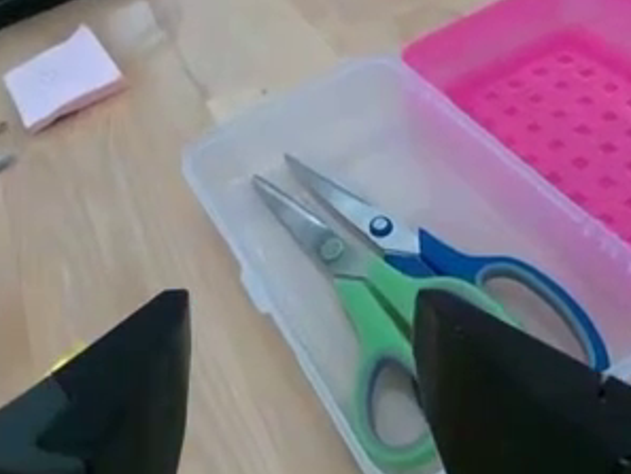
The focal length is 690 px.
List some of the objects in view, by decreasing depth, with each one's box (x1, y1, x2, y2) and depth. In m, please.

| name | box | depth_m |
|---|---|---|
| pink sticky note pad | [4, 26, 125, 132] | 0.488 |
| blue scissors | [285, 155, 610, 372] | 0.316 |
| green scissors | [253, 176, 521, 474] | 0.298 |

